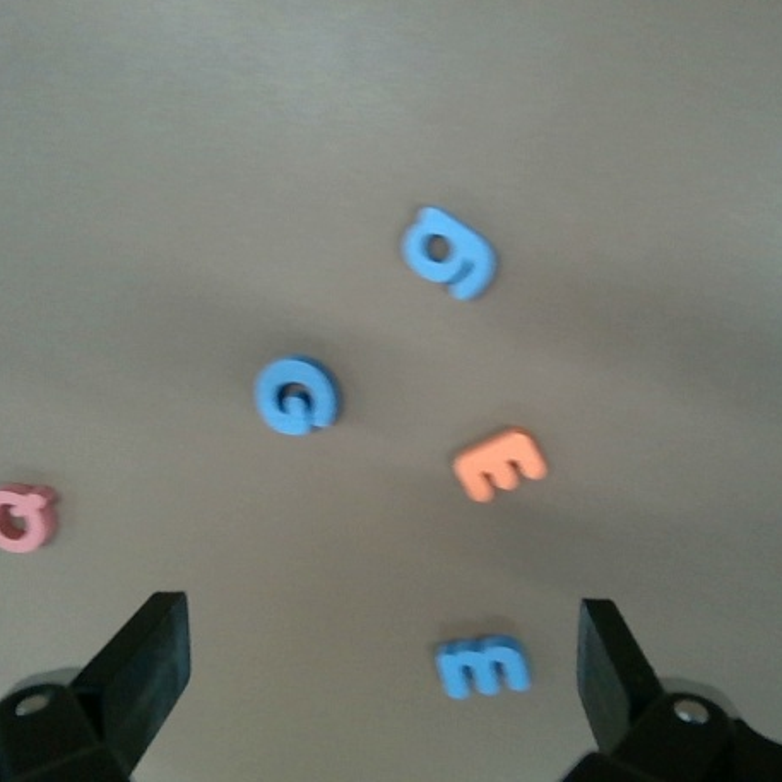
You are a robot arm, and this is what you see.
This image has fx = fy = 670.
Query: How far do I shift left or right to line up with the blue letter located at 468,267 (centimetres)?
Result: That's 2.5 centimetres right.
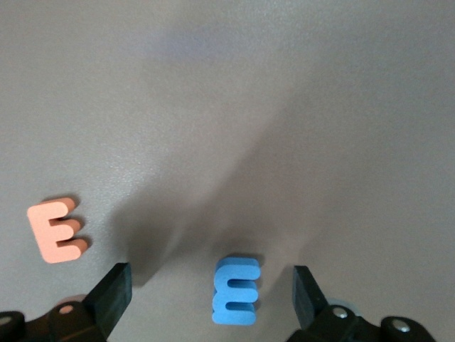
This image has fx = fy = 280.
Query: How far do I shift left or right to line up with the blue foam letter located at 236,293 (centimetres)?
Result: That's 1.4 centimetres right.
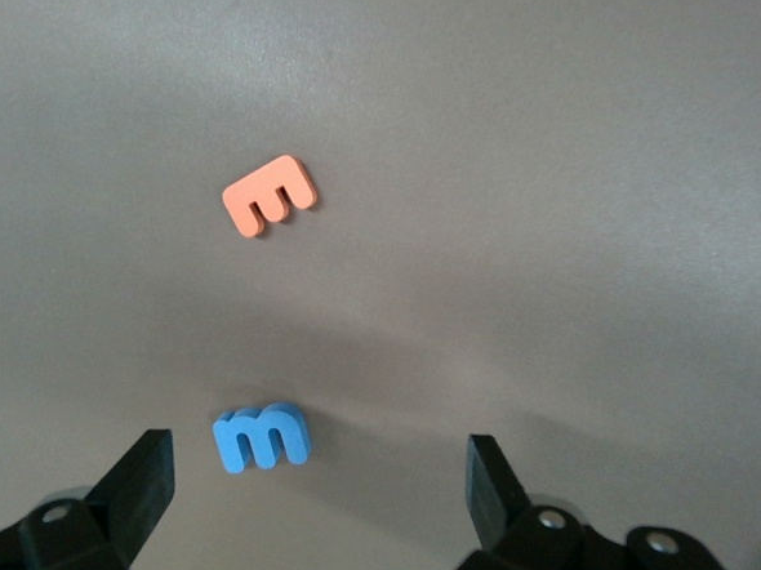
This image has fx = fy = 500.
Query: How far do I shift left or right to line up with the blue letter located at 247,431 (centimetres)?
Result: That's 3.2 centimetres left.
